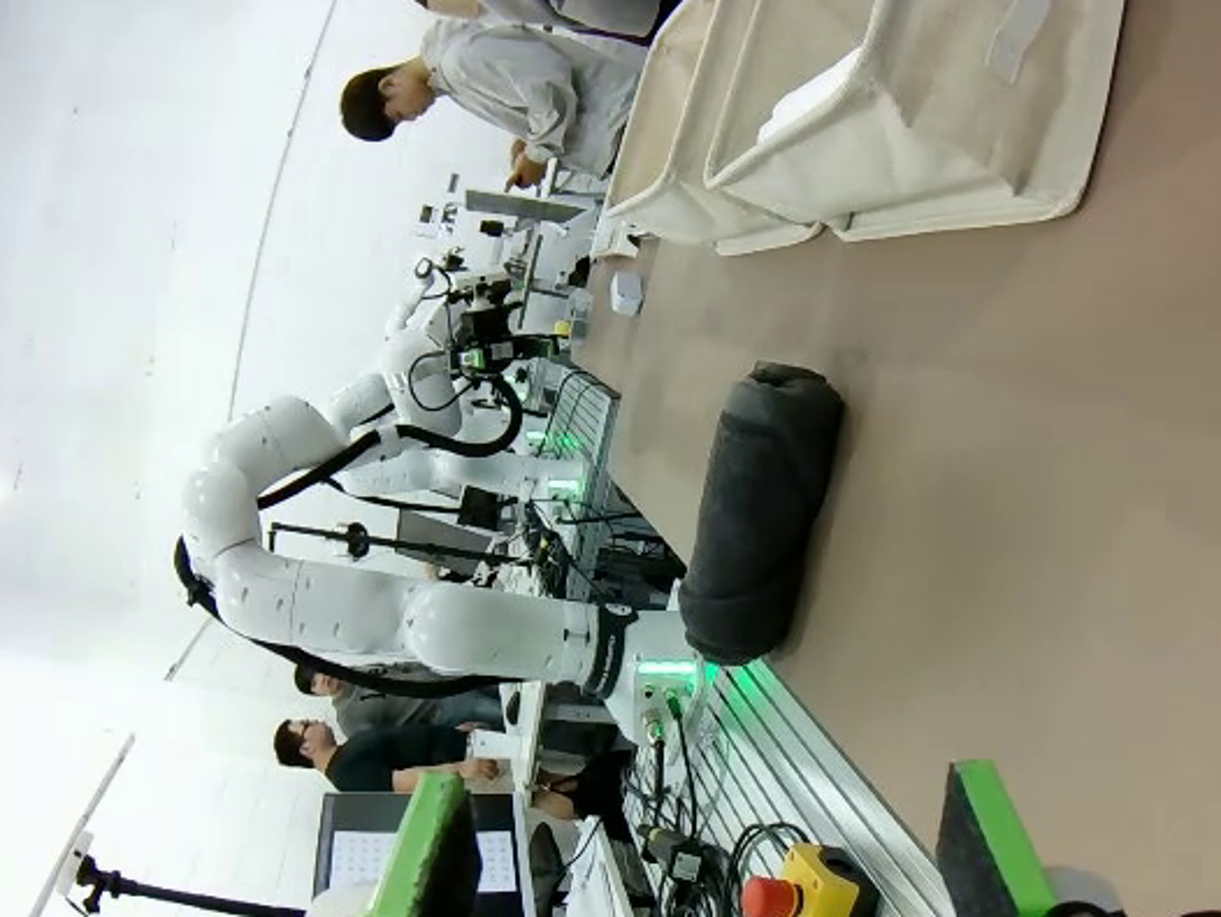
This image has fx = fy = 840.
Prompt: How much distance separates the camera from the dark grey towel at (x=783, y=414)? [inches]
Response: 20.9 inches

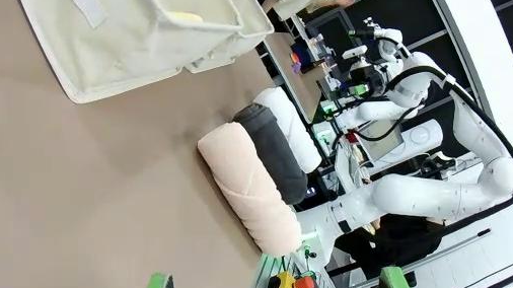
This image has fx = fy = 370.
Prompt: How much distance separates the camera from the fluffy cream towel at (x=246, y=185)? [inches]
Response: 20.4 inches

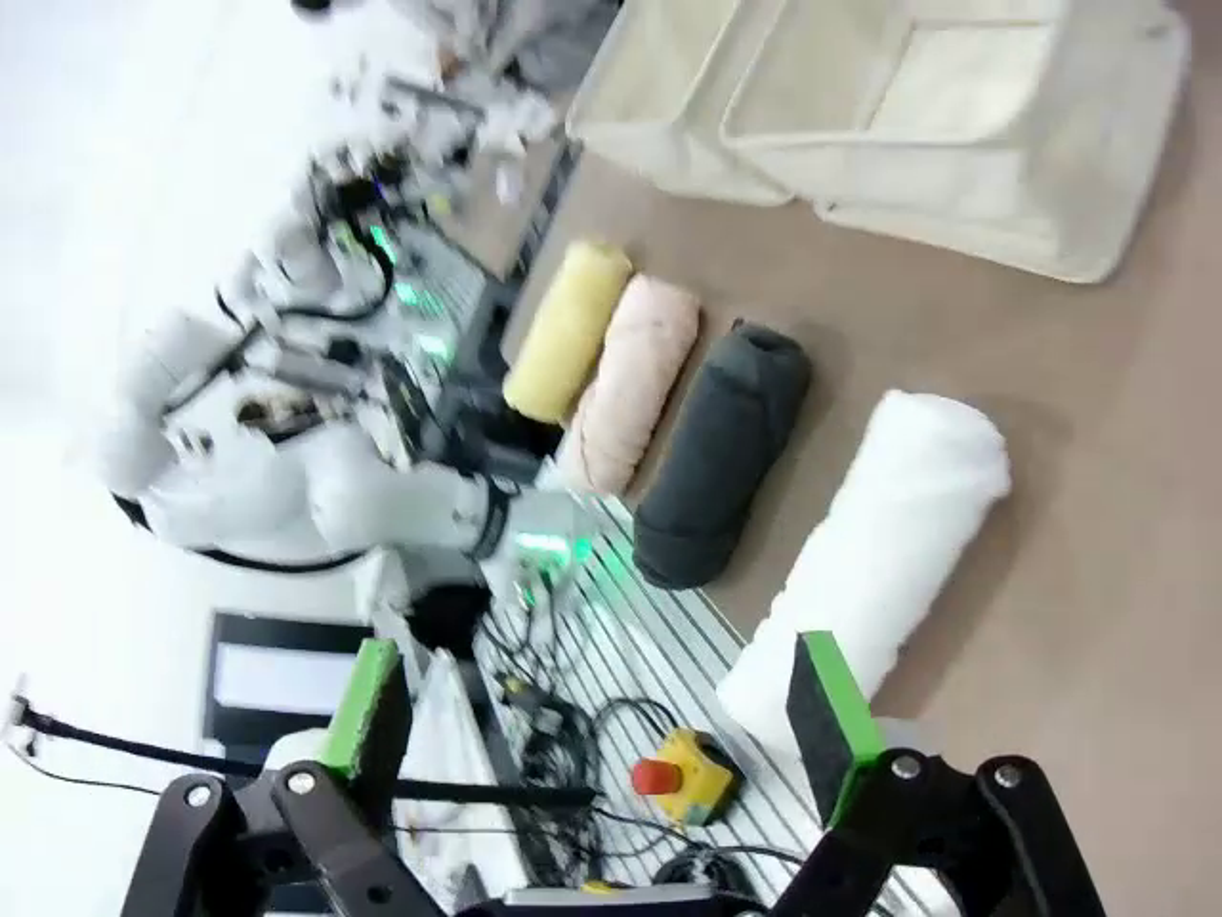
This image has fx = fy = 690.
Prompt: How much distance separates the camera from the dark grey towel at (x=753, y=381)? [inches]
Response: 18.4 inches

